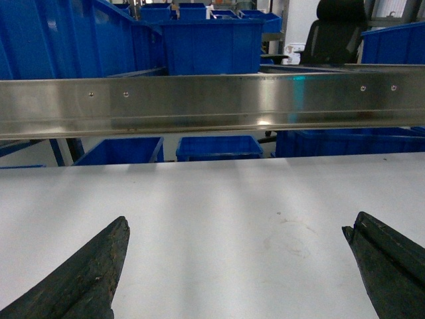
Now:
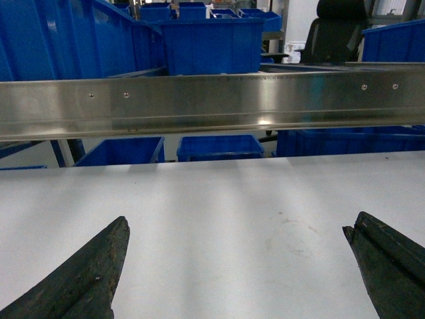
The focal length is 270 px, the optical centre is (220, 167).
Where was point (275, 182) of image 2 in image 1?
[274, 182]
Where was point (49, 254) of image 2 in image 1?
[48, 253]
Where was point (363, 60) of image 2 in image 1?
[363, 61]
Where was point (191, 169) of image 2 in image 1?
[190, 169]
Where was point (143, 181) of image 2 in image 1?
[142, 181]
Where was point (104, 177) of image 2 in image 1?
[103, 176]
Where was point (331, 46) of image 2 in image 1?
[330, 48]
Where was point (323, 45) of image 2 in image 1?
[323, 47]
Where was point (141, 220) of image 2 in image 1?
[140, 220]
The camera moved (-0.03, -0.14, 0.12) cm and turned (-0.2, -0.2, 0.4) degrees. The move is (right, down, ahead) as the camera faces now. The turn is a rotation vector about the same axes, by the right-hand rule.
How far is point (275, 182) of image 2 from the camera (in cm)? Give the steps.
Same point in image 1: (274, 182)
Lens distortion: small
Corrected for the turn = (274, 182) rotated by (0.2, 0.2, -0.4) degrees = (275, 181)
Disparity in y = 181 - 182 = -1 px, too small to triangulate
Estimated depth: about 49.8 cm
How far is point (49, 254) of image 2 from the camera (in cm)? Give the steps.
Same point in image 1: (48, 253)
Lens distortion: small
Corrected for the turn = (48, 253) rotated by (0.2, 0.2, -0.4) degrees = (50, 253)
Disparity in x = 50 - 49 = 1 px, too small to triangulate
Estimated depth: about 35.3 cm
